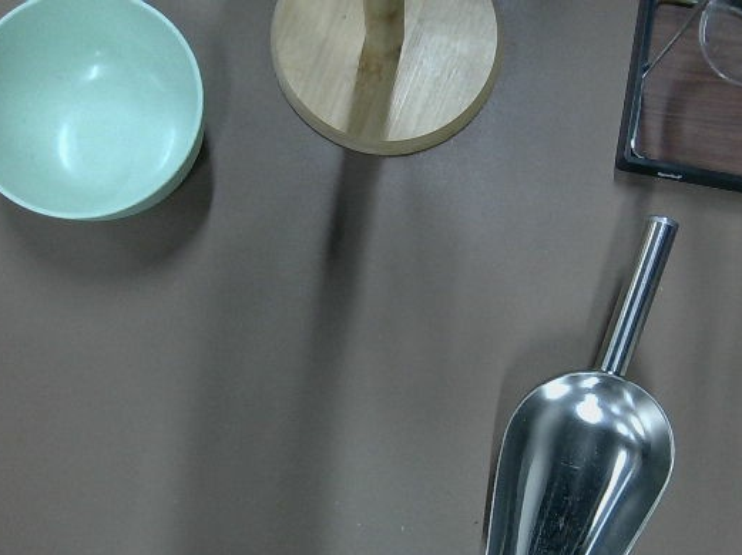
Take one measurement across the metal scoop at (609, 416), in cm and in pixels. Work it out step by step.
Actual size ≈ 8.1 cm
Edges: (548, 382), (673, 453)
Size in pixels = √((673 − 548)² + (453 − 382)²) = 144 px
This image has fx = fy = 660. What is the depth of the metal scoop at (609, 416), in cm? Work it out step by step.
Depth = focal length × actual size ÷ size in pixels = 660 × 8.1 ÷ 144 = 37.1 cm
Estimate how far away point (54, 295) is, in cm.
41.2
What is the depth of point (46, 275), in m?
0.41
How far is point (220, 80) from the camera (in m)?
0.43
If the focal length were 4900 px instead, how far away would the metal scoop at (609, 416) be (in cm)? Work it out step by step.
Depth = focal length × actual size ÷ size in pixels = 4900 × 8.1 ÷ 144 = 275.6 cm
